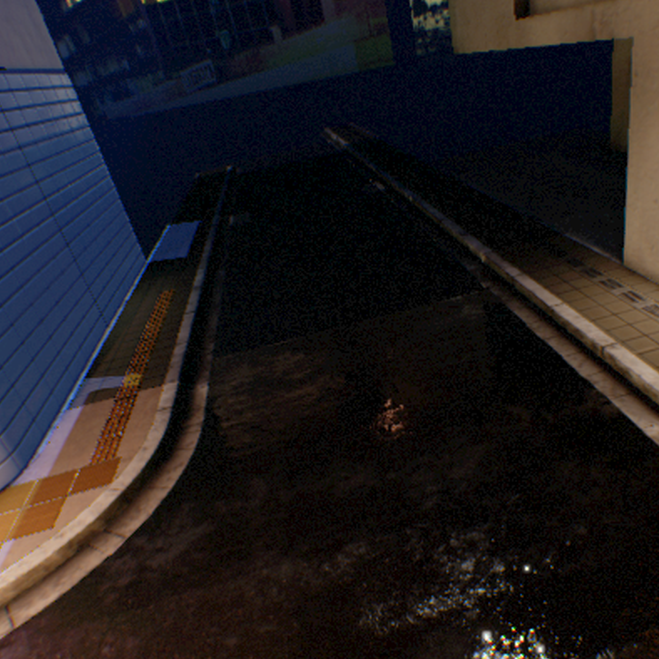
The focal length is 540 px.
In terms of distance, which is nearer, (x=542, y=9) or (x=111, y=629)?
(x=111, y=629)

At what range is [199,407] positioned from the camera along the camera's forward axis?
7891mm

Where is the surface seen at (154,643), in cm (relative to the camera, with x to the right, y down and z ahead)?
(-144, 266, 459)

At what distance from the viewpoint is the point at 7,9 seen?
35.2ft

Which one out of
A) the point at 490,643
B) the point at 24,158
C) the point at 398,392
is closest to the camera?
the point at 490,643

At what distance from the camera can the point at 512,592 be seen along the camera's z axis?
409 cm

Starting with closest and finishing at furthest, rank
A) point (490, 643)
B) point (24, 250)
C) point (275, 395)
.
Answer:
1. point (490, 643)
2. point (275, 395)
3. point (24, 250)

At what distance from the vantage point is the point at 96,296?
1081 cm

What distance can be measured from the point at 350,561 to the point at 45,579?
3.10 meters

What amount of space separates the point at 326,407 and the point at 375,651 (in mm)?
3481

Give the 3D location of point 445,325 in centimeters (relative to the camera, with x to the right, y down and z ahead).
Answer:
(190, -5, 841)

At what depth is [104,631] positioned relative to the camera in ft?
15.9

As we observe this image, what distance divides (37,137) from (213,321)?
4359 mm

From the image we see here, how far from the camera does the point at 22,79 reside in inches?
411

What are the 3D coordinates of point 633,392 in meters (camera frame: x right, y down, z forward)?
(3.55, 0.74, 5.84)

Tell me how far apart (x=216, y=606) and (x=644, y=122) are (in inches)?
312

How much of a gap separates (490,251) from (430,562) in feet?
23.2

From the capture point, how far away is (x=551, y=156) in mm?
16176

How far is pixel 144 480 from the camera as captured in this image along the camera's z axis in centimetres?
655

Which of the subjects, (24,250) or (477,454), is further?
(24,250)

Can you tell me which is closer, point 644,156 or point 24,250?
point 644,156

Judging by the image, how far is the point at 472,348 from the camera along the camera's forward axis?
7.58 meters

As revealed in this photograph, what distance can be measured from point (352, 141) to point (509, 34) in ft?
58.4
